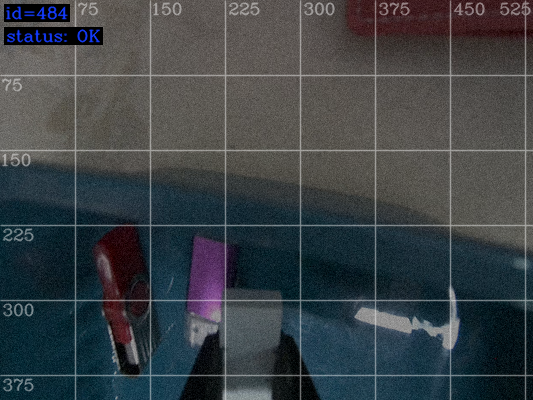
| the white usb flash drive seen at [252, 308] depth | 8.4 centimetres |
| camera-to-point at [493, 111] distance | 8.9 centimetres |
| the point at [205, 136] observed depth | 10.7 centimetres |
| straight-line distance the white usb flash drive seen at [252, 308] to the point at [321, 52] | 7.7 centimetres |
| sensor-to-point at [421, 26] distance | 7.4 centimetres |
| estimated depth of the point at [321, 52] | 9.3 centimetres |
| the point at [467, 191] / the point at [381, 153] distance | 2.8 centimetres |
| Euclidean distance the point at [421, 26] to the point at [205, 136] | 7.2 centimetres |
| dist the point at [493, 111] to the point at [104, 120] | 13.6 centimetres |
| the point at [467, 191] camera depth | 9.5 centimetres |
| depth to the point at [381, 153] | 9.6 centimetres |
